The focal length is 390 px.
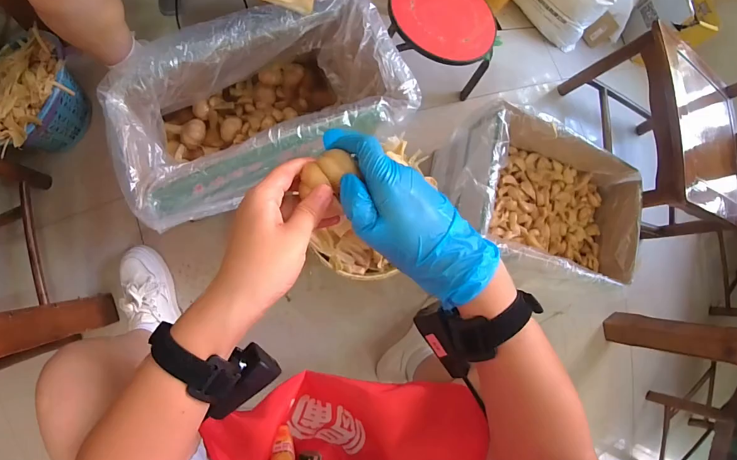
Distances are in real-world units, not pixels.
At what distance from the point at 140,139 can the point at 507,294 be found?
0.493m

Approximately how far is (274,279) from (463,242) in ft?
0.456

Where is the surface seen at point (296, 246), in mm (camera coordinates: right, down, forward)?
(-49, 11, 260)

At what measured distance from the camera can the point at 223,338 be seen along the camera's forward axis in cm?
23.3

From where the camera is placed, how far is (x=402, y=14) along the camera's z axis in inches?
25.20

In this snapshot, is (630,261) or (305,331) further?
(305,331)

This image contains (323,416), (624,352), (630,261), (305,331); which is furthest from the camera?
(624,352)

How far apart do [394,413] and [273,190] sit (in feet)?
0.996

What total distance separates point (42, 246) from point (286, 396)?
0.679m

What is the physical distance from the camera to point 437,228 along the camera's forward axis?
282 millimetres

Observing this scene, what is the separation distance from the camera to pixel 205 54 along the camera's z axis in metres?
0.485

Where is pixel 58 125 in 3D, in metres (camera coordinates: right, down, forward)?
(-0.615, -0.207, 0.569)

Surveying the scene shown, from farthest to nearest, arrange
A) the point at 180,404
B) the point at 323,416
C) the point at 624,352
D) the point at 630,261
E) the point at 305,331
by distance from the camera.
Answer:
the point at 624,352, the point at 305,331, the point at 630,261, the point at 323,416, the point at 180,404

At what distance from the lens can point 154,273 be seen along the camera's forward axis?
2.173 ft

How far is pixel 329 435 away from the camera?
48.7 cm

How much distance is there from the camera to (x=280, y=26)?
51.6 cm

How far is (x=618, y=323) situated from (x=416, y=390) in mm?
701

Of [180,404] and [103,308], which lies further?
[103,308]

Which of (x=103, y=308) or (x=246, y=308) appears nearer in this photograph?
(x=246, y=308)

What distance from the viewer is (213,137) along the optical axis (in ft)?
2.300

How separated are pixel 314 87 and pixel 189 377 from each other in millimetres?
682

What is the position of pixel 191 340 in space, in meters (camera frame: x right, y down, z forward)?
(-0.114, 0.074, 0.227)

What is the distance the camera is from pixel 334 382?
20.92 inches
